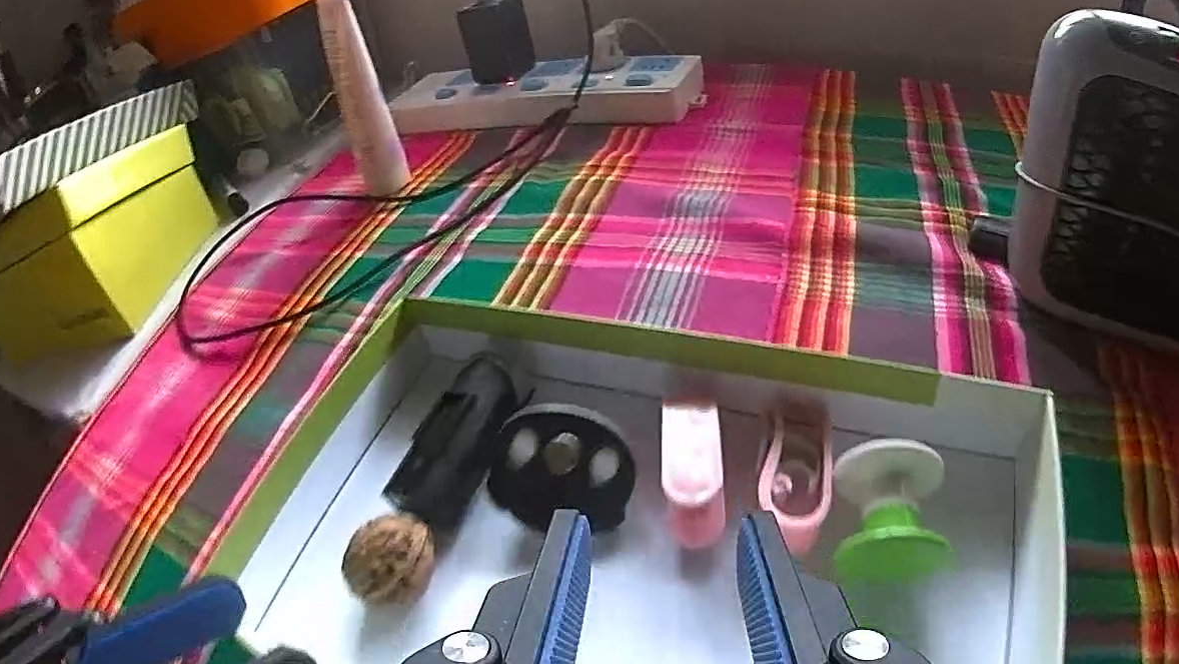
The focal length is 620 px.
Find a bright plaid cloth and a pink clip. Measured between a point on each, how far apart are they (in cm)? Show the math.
Bright plaid cloth: at (859, 188), depth ≈ 31.1 cm
Pink clip: at (692, 437), depth ≈ 18.3 cm
Difference in the image plane ≈ 15.5 cm
Depth difference = 31.1 − 18.3 = 12.8 cm
Total distance = √(difference in the image plane² + depth difference²) = √(15.5² + 12.8²) = 20.1 cm
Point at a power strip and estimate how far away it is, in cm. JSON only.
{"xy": [648, 88], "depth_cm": 37.6}
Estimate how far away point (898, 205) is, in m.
0.30
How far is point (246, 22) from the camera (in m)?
0.36
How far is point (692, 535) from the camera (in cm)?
17.7
